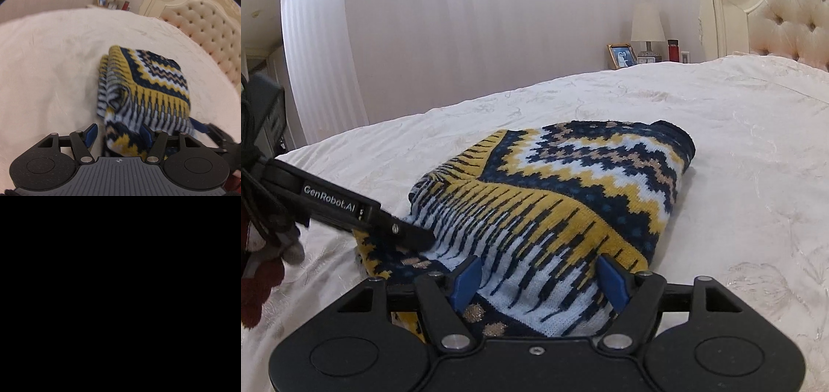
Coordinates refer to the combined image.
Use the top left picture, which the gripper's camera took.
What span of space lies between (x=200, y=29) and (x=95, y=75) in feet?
4.351

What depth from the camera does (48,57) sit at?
0.160m

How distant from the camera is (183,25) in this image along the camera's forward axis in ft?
2.845

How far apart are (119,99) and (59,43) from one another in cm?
18.0

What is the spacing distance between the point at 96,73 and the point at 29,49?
15.3 cm

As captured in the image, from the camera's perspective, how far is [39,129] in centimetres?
10.3

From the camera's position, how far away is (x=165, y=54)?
14.86 inches

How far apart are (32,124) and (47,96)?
0.044 metres

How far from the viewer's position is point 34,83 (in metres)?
0.128

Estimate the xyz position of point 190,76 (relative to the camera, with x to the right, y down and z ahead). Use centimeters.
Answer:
(27.4, -9.7, 36.1)

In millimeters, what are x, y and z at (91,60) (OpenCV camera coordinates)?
(-51, -77, 196)

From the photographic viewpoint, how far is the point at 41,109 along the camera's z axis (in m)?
0.116

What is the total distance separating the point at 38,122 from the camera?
0.106 meters

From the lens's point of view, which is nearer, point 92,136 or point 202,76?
point 92,136

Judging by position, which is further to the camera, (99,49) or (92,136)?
(99,49)

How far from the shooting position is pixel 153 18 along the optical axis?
0.777 meters

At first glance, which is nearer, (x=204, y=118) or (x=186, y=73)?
(x=204, y=118)
